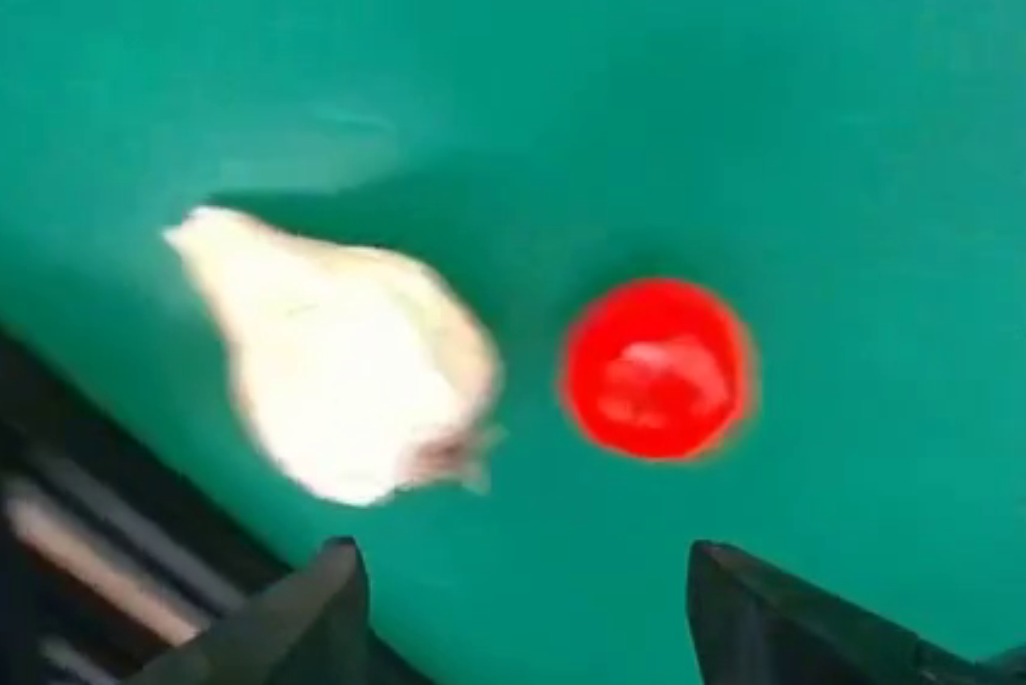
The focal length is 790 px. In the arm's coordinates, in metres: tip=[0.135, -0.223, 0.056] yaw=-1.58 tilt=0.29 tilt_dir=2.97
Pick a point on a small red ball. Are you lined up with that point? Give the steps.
Small red ball: pixel (652, 369)
Spot straight below the gripper: (525, 346)
Error right in the image ≈ 0.021 m
Error up in the image ≈ 0.010 m (measured in the arm's xy plane; from this camera angle, the point appears below the landing spot)
Image right, in the arm's axes = (cos(yaw), sin(yaw)) = (cos(-1.58), sin(-1.58)) = (-0.009, -1.000)
Image up, in the arm's axes = (-sin(yaw), cos(yaw)) = (1.000, -0.009)
Move = error right * image right + error up * image up = 0.021 * (-0.009, -1.000) + 0.010 * (1.000, -0.009) = (0.010, -0.021) m
New position = tip + move = (0.135, -0.223) + (0.010, -0.021) = (0.145, -0.244) m
Length of the move = sqrt(0.010^2 + (-0.021)^2) = 0.023 m
Lined up (within 0.02 m)? 0.023 >= 0.02, so no
